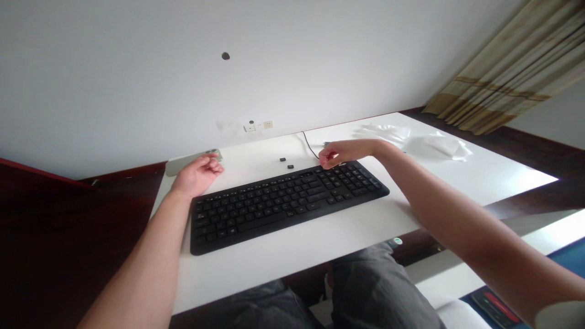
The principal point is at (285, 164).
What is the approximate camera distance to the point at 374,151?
275 mm

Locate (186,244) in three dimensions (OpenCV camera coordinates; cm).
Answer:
(-18.5, 20.0, 26.5)

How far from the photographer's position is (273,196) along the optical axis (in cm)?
31.3

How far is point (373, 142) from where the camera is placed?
27.1cm

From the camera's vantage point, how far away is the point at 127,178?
5.158ft

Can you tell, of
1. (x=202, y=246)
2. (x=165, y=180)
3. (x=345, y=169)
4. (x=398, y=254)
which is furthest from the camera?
(x=398, y=254)

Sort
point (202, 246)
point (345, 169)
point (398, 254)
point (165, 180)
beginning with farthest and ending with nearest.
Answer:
1. point (398, 254)
2. point (165, 180)
3. point (345, 169)
4. point (202, 246)

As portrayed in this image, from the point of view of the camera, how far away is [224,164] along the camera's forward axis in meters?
0.430

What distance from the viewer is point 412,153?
1.399 feet

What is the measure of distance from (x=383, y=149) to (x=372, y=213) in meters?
0.168

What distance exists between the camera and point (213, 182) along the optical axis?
0.374 meters

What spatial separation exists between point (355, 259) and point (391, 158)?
35.7 centimetres

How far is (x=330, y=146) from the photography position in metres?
0.340

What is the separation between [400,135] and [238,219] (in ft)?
1.868

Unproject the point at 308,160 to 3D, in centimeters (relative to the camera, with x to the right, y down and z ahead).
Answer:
(6.8, -1.2, 41.1)

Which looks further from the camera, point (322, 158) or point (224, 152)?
point (224, 152)

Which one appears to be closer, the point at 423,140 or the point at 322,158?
the point at 322,158

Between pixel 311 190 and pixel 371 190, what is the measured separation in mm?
130

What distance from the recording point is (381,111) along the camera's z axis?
1542 mm

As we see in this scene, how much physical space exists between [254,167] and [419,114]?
2395 mm

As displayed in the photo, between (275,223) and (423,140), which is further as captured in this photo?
(423,140)

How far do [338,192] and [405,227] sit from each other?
0.141 metres

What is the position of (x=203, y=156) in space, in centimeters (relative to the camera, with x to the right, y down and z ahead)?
(-19.4, -2.4, 33.7)
